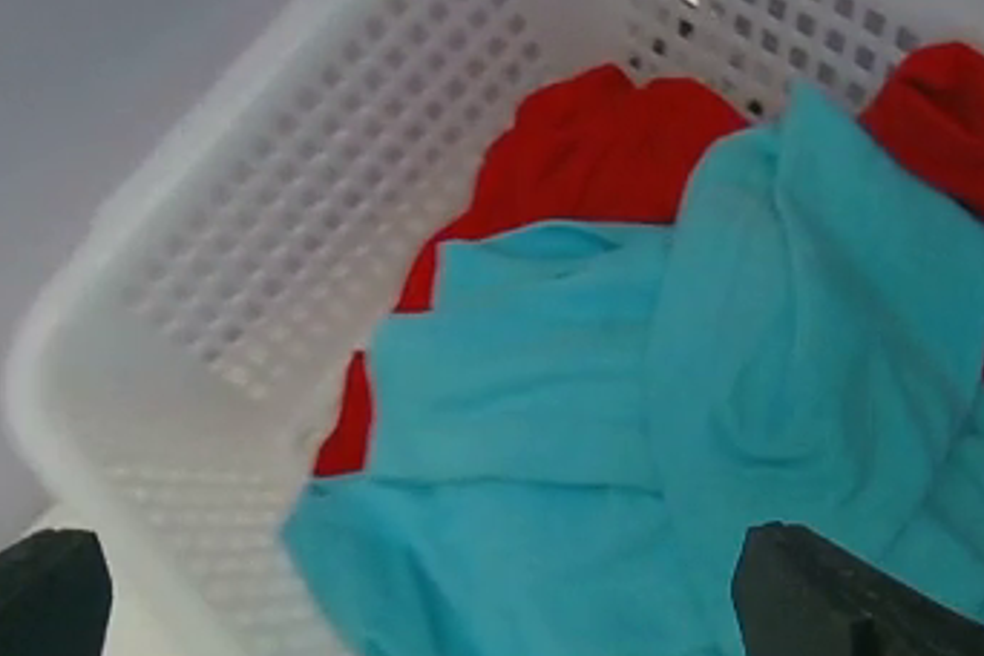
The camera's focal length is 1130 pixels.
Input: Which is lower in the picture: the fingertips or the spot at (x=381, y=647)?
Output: The spot at (x=381, y=647)
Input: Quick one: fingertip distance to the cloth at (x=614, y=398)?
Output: About 0.177 m
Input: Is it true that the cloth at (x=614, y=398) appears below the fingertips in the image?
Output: No
